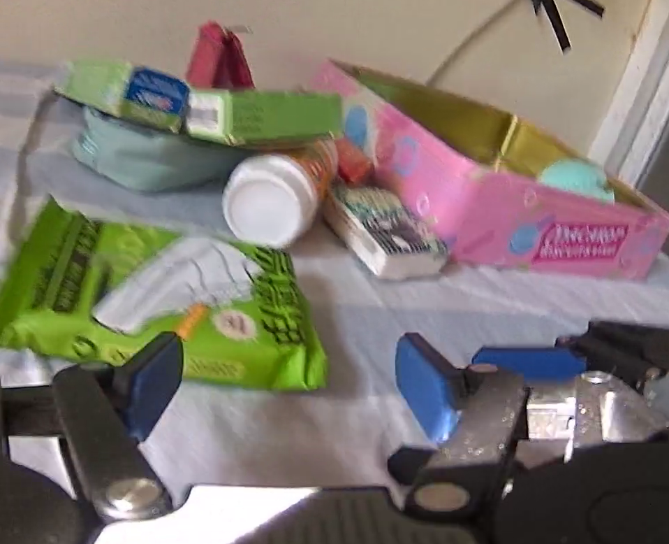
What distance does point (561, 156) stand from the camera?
607 millimetres

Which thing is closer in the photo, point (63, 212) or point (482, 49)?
point (63, 212)

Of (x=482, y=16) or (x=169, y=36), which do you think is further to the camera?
(x=482, y=16)

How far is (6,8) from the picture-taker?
15.86 inches

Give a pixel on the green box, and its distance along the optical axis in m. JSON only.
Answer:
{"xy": [231, 111], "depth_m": 0.247}

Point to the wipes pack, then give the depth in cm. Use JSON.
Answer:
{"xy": [161, 296], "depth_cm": 19.2}

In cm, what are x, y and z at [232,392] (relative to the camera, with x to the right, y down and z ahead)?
(-3.9, 4.7, 19.7)

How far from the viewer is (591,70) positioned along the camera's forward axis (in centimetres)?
70.6

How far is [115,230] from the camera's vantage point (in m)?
0.212

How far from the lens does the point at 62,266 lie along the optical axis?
0.183 metres

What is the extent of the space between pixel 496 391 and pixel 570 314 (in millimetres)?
292

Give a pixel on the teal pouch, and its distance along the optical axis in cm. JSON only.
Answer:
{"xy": [140, 156], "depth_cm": 27.8}

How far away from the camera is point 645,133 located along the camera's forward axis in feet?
2.425

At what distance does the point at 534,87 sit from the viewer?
2.256 ft

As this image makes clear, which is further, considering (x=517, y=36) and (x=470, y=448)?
(x=517, y=36)

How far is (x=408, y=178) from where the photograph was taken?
1.217 ft

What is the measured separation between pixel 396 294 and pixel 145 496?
0.245 metres

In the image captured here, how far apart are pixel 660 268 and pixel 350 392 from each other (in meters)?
0.492

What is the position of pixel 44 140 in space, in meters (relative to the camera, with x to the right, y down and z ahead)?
(-0.195, -0.086, 0.305)

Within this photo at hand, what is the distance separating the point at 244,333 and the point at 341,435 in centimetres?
5.6
